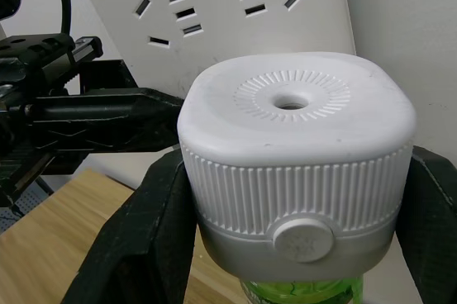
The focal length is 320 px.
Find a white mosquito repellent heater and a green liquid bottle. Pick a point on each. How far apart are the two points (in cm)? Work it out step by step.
White mosquito repellent heater: at (295, 126), depth ≈ 6.9 cm
Green liquid bottle: at (302, 301), depth ≈ 8.8 cm
Gap in the image plane ≈ 4.9 cm
Depth gap = 8.8 − 6.9 = 1.9 cm
Straight-line distance = √(gap in the image plane² + depth gap²) = √(4.9² + 1.9²) = 5.3 cm
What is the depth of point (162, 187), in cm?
7.2
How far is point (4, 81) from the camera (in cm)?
11.5
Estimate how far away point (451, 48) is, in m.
0.130
